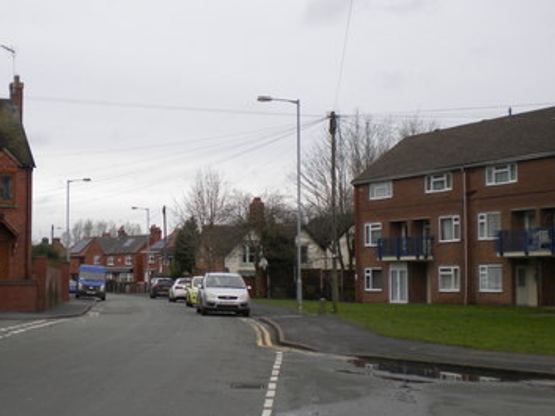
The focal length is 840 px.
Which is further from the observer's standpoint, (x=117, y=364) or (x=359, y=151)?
(x=359, y=151)

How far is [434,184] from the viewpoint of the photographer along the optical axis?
49.8m

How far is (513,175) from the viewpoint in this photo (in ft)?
149

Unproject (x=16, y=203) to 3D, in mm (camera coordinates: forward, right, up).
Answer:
(39662, -12544, 232)

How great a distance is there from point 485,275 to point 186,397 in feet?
122

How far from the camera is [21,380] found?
12.8m

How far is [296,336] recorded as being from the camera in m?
23.1

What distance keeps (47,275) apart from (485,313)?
1907cm

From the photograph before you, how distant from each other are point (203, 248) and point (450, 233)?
3096 cm

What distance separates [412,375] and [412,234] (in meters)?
36.4

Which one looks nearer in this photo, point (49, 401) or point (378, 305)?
point (49, 401)

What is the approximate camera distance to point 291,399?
11.8 meters

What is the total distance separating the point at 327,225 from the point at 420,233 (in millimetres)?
17902

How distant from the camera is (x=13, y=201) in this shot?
130 feet

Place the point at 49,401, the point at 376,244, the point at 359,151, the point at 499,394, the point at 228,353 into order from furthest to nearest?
the point at 359,151 > the point at 376,244 > the point at 228,353 > the point at 499,394 > the point at 49,401

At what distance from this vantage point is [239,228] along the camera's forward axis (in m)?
71.4

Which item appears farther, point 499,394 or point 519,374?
point 519,374

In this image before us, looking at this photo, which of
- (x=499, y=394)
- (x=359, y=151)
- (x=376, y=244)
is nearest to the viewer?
(x=499, y=394)

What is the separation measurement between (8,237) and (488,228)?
82.4ft

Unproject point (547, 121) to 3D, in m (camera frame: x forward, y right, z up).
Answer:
(46.60, 14.28, 4.57)

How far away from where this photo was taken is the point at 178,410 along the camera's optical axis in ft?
34.2

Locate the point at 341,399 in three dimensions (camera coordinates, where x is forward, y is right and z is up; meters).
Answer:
(11.99, 0.90, -2.71)

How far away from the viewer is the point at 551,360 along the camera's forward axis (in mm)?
17208
